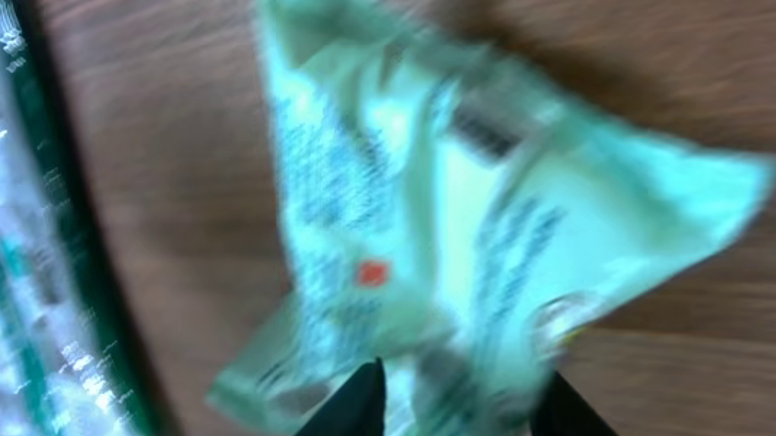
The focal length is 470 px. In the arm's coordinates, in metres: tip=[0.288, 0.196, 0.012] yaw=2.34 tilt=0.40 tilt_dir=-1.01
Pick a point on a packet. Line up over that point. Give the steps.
Packet: pixel (488, 212)
Going straight down, the gripper lands at: (495, 322)
Gap right in the picture ≈ 0.009 m
Gap up in the picture ≈ 0.041 m
Picture right, in the arm's axes = (cos(yaw), sin(yaw)) = (cos(2.34), sin(2.34)) = (-0.696, 0.718)
Picture up, in the arm's axes = (-sin(yaw), cos(yaw)) = (-0.718, -0.696)
Move = gap right · picture right + gap up · picture up = 0.009 · (-0.696, 0.718) + 0.041 · (-0.718, -0.696) = (-0.036, -0.022) m
Target = tip + move = (0.288, 0.196) + (-0.036, -0.022) = (0.252, 0.174) m
Length of the move = √((-0.036)² + (-0.022)²) = 0.042 m
Lined up already (within 0.02 m)? 0.042 ≥ 0.02, so no
